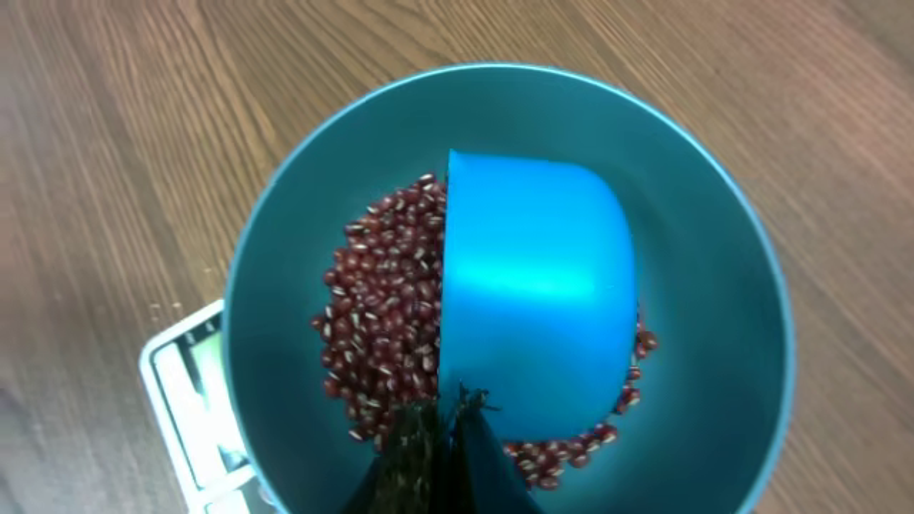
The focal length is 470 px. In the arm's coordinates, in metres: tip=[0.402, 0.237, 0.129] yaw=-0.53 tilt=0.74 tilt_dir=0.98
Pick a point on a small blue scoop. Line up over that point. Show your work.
Small blue scoop: at (519, 334)
Spot straight below the gripper: (438, 412)
Error right in the image ≈ 0.014 m
Error up in the image ≈ 0.018 m
Image right, in the arm's axes = (cos(yaw), sin(yaw)) = (cos(-0.53), sin(-0.53)) = (0.863, -0.506)
Image up, in the arm's axes = (-sin(yaw), cos(yaw)) = (0.506, 0.863)
Move = error right × image right + error up × image up = 0.014 × (0.863, -0.506) + 0.018 × (0.506, 0.863) = (0.021, 0.008) m
Target = tip + move = (0.402, 0.237) + (0.021, 0.008) = (0.423, 0.245) m
Length of the move = √(0.021² + 0.008²) = 0.022 m
Lined up before moving (within 0.02 m)? 0.022 ≥ 0.02, so no
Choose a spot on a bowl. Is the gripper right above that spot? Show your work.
Bowl: at (687, 463)
Spot straight below the gripper: (438, 412)
Error right in the image ≈ 0.078 m
Error up in the image ≈ -0.015 m
Image right, in the arm's axes = (cos(yaw), sin(yaw)) = (cos(-0.53), sin(-0.53)) = (0.863, -0.506)
Image up, in the arm's axes = (-sin(yaw), cos(yaw)) = (0.506, 0.863)
Move = error right × image right + error up × image up = 0.078 × (0.863, -0.506) + (-0.015) × (0.506, 0.863) = (0.060, -0.052) m
Target = tip + move = (0.402, 0.237) + (0.060, -0.052) = (0.462, 0.185) m
Length of the move = √(0.060² + (-0.052)²) = 0.079 m
Lined up (within 0.02 m)? 0.079 ≥ 0.02, so no
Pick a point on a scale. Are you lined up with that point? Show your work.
Scale: at (182, 354)
Spot straight below the gripper: (438, 412)
Error right in the image ≈ -0.119 m
Error up in the image ≈ 0.025 m
Image right, in the arm's axes = (cos(yaw), sin(yaw)) = (cos(-0.53), sin(-0.53)) = (0.863, -0.506)
Image up, in the arm's axes = (-sin(yaw), cos(yaw)) = (0.506, 0.863)
Move = error right × image right + error up × image up = -0.119 × (0.863, -0.506) + 0.025 × (0.506, 0.863) = (-0.090, 0.082) m
Target = tip + move = (0.402, 0.237) + (-0.090, 0.082) = (0.312, 0.319) m
Length of the move = √((-0.090)² + 0.082²) = 0.122 m
Lined up (within 0.02 m)? 0.122 ≥ 0.02, so no
